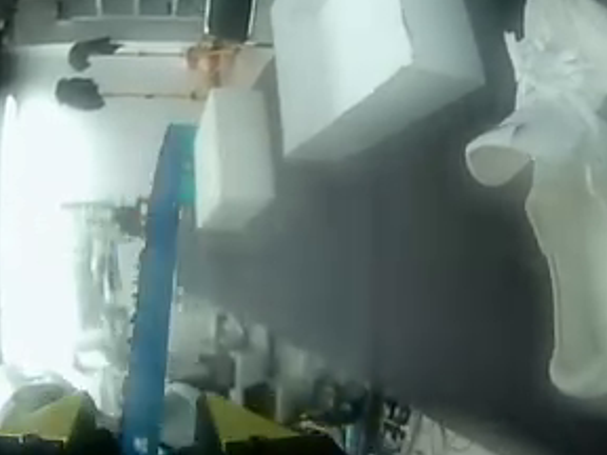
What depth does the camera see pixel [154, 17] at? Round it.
Roughly 431 cm.

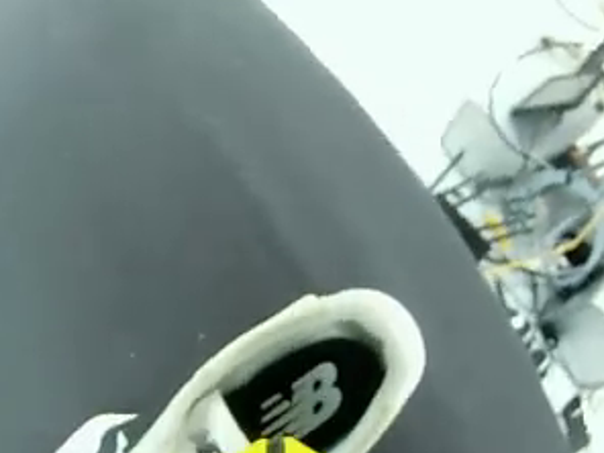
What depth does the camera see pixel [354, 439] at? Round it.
Roughly 17 cm.

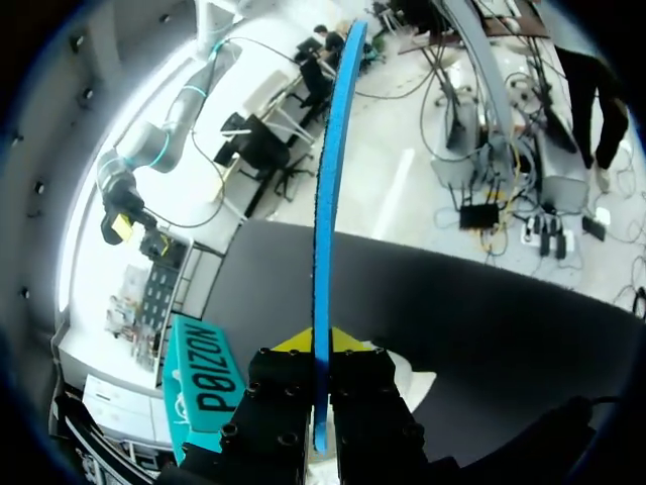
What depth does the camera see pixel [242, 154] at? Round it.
Roughly 194 cm.

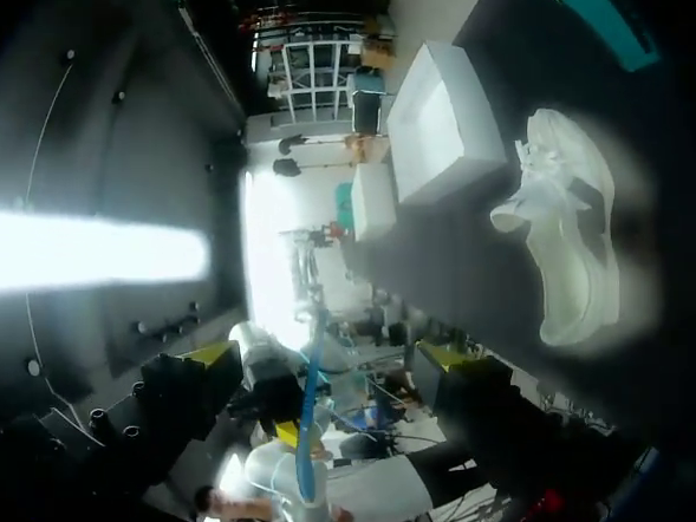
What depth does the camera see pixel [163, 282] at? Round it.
Roughly 260 cm.

